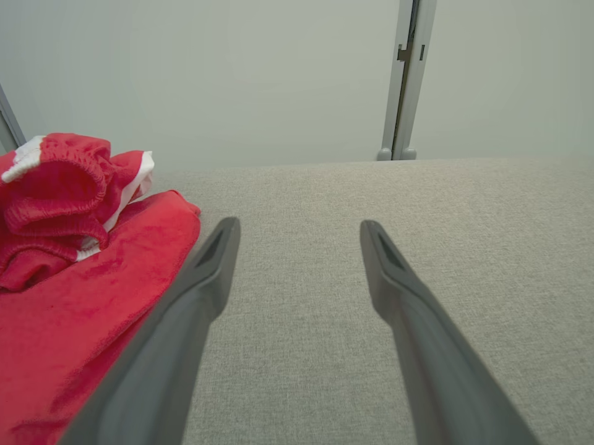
* **depth of the garment at 49,272:** 8.1 inches
* **range the spot at 263,25 to the garment at 49,272:** 26.3 inches
* **camera depth of the spot at 559,272:** 10.4 inches
* **distance camera to the spot at 154,95:** 28.5 inches
* **distance camera to the spot at 263,25:** 26.0 inches
